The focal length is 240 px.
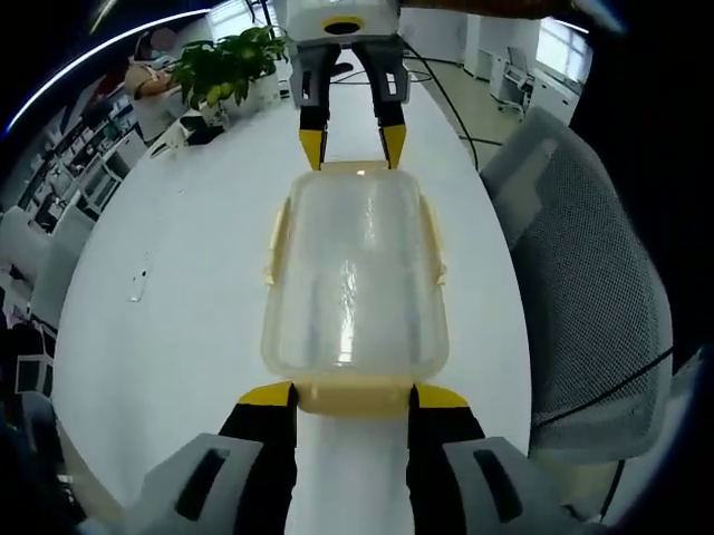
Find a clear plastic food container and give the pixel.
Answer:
[355, 279]

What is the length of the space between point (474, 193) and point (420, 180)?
8.9cm

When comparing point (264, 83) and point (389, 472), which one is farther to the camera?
point (264, 83)

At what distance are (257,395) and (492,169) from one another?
1.377 ft

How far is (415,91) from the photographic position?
1.742 feet

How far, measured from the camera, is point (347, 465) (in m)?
0.17

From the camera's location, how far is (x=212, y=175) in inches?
15.89

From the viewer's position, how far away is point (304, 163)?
0.38 metres

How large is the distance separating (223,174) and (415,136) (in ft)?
1.29

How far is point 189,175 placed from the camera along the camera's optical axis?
1.399 feet

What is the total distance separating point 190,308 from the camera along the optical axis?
26.3 cm

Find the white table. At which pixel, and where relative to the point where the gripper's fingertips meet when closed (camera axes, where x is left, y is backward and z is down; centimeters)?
(167, 290), offset (28.3, -15.6, -2.7)

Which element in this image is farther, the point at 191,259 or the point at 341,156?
the point at 341,156

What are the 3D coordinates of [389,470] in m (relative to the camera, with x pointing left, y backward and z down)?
(-0.035, -0.165, 0.186)

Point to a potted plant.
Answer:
(224,61)

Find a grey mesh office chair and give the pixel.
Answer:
(580,279)

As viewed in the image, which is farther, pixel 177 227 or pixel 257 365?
pixel 177 227

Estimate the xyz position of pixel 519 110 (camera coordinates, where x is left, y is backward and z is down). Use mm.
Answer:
(-2315, -2053, -2294)

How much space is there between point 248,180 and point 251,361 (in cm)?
31.3

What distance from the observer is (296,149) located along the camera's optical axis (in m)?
0.40

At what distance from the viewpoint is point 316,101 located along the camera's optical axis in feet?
0.51
